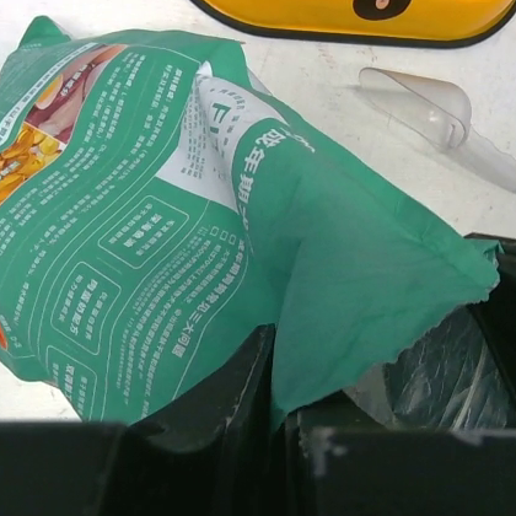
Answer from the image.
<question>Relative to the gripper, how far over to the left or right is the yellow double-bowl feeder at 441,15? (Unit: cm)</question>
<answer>right: 13.2 centimeters</answer>
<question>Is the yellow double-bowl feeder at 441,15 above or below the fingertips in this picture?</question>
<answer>above</answer>
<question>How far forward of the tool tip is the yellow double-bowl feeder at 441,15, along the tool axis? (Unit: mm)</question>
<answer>approximately 389 millimeters</answer>
